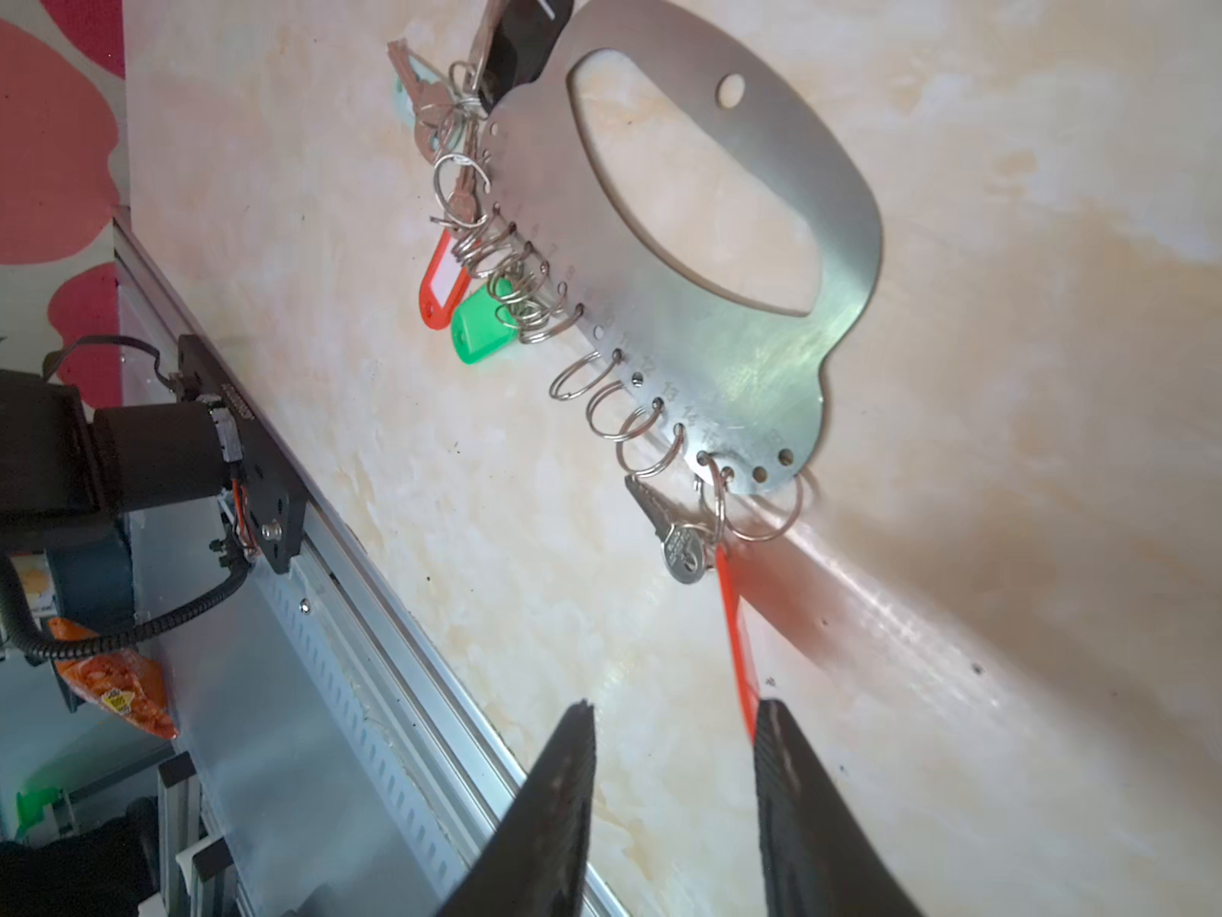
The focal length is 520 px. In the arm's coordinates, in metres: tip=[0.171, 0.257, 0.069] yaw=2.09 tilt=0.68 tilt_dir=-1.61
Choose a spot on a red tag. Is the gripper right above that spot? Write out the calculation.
Red tag: at (740, 635)
Spot straight below the gripper: (785, 606)
Offset right in the image ≈ -0.014 m
Offset up in the image ≈ -0.012 m
Image right, in the arm's axes = (cos(yaw), sin(yaw)) = (cos(2.09), sin(2.09)) = (-0.496, 0.868)
Image up, in the arm's axes = (-sin(yaw), cos(yaw)) = (-0.868, -0.496)
Move = offset right × image right + offset up × image up = -0.014 × (-0.496, 0.868) + (-0.012) × (-0.868, -0.496) = (0.017, -0.006) m
Target = tip + move = (0.171, 0.257) + (0.017, -0.006) = (0.188, 0.251) m
Distance to move = √(0.017² + (-0.006)²) = 0.018 m
Lined up (within 0.02 m)? 0.018 < 0.02, so yes
